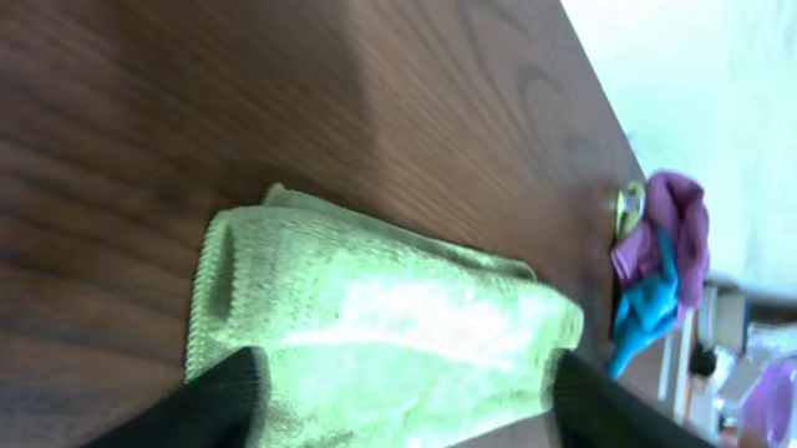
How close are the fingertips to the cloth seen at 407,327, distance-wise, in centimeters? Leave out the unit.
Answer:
10.6
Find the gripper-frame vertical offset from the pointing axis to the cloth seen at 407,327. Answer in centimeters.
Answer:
6.1 down
